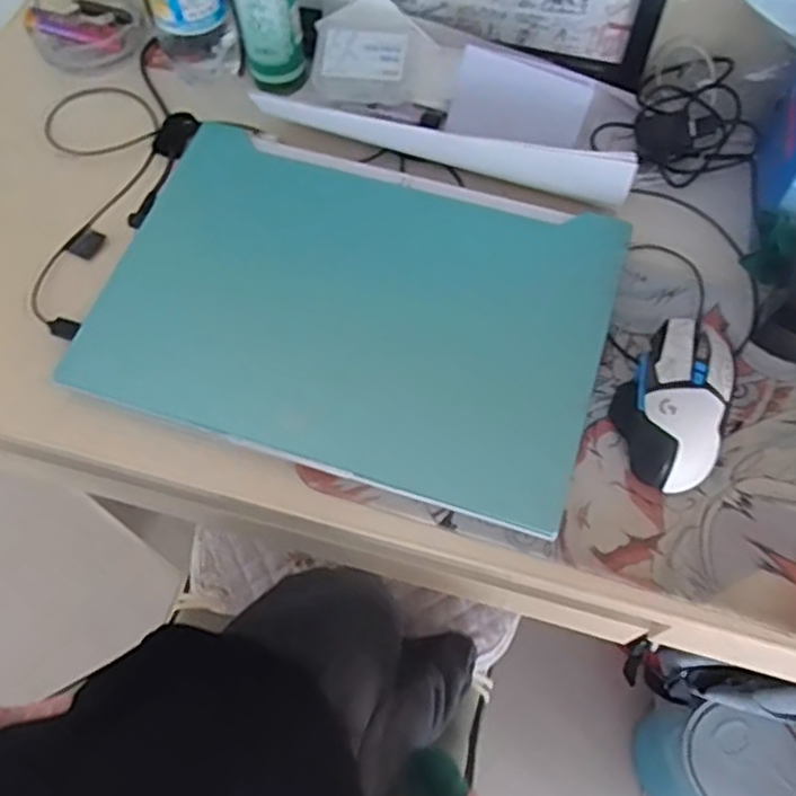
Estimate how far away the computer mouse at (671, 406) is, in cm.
49.3
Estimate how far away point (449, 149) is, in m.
0.56
